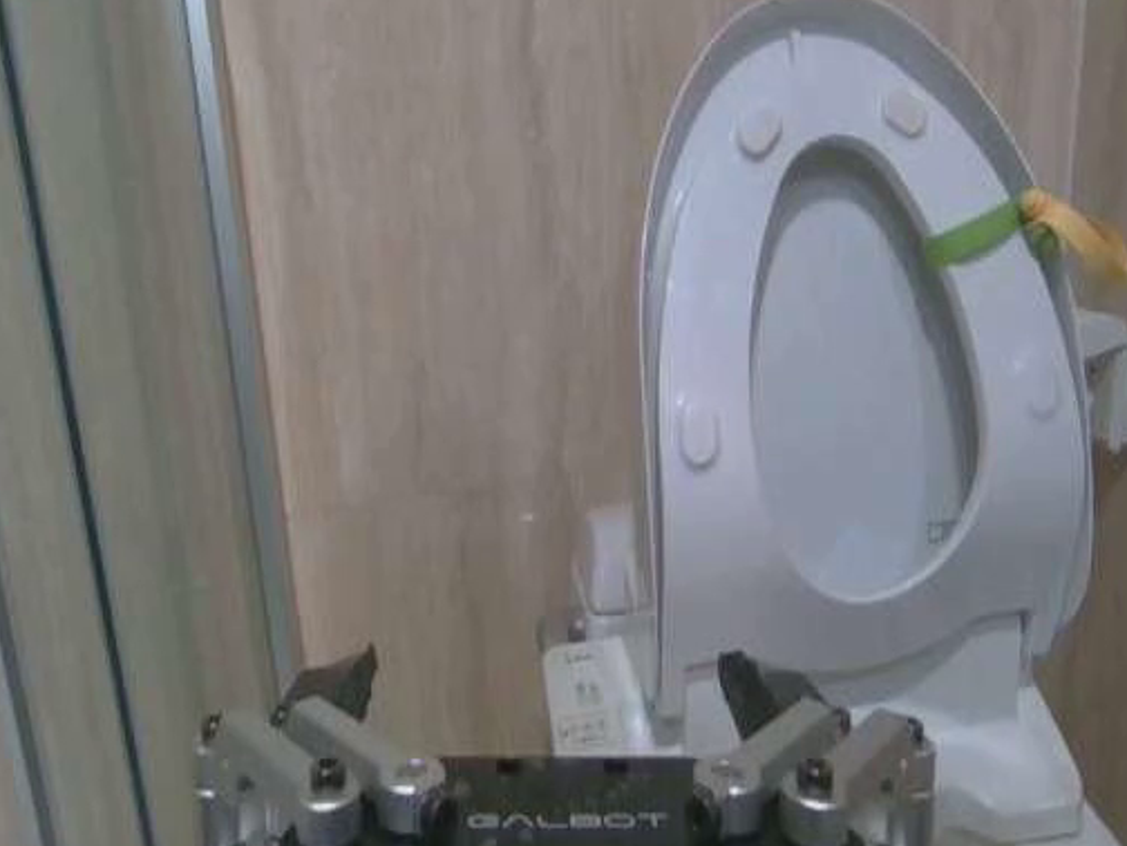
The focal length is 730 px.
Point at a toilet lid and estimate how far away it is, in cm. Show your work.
Pixel: (868, 446)
Opposite edges: (643, 356), (1074, 332)
Size in pixels = sqrt((1074 - 643)**2 + (356 - 332)**2) = 432 px
Physical size ~ 37.2 cm
Depth = focal length * physical size / size in pixels = 730 * 37.2 / 432 = 62.9 cm
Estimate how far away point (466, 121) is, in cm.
88.7
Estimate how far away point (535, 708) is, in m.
1.026
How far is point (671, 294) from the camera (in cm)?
61.9
